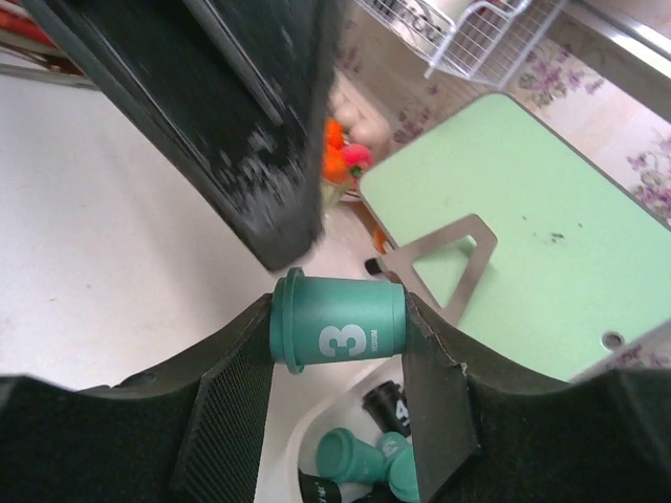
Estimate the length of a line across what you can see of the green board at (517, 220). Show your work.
Actual size ≈ 31.3 cm
Edges: (441, 124), (605, 331)
Size in pixels = √((605 − 441)² + (331 − 124)²) = 264 px
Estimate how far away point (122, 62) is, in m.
0.080
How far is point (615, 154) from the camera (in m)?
0.521
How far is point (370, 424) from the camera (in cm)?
33.9
